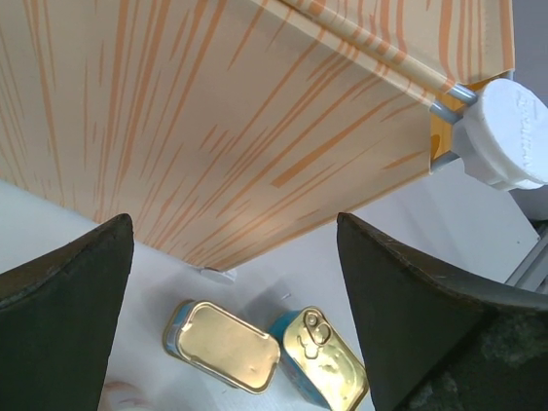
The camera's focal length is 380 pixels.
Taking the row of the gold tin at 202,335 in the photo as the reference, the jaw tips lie above it.
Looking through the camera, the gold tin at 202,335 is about 32.4 cm away.
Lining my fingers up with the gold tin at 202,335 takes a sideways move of 2.9 cm to the left.
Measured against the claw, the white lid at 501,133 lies right.
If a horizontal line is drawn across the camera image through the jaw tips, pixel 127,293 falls below it.
